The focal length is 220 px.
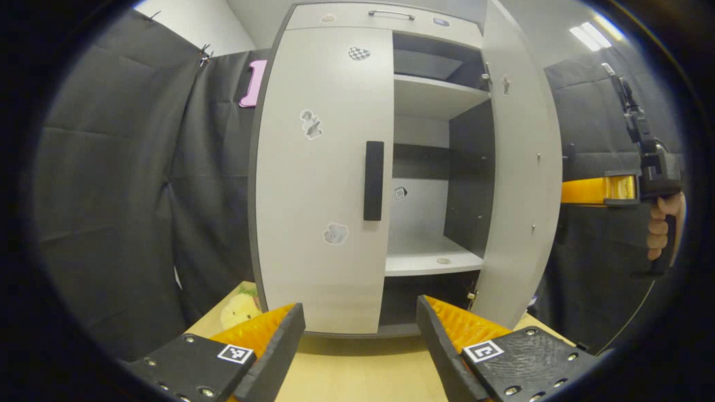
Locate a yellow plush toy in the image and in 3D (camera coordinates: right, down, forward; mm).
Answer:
[237, 308], at (-329, 341, 472)

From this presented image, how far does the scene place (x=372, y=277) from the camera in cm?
41.6

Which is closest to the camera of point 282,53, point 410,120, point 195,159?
point 282,53

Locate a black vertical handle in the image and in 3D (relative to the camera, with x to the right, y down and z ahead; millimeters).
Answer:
(372, 181), at (25, -37, 358)

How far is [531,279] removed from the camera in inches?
10.87

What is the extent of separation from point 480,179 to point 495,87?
265 mm

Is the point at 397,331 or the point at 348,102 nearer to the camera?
the point at 348,102

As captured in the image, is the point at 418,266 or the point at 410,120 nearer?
the point at 418,266

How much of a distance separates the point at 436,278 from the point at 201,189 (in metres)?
1.042

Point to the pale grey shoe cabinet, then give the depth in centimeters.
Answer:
(325, 150), 38.2 centimeters

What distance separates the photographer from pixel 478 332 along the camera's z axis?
85 millimetres

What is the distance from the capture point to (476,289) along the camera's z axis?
0.452 meters

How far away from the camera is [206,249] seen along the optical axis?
0.847 m

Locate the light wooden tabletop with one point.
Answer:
(359, 383)

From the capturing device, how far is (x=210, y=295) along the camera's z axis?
34.44 inches

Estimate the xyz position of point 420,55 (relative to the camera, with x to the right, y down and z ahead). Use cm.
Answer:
(17.1, -44.7, 45.5)

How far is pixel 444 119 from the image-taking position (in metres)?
0.644

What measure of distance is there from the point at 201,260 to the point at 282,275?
764mm

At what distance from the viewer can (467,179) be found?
56.5cm

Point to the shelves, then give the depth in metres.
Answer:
(432, 256), 0.524 metres

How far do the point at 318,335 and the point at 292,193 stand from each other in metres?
0.386

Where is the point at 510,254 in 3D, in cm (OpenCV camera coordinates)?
(30.6, 12.5, 35.2)
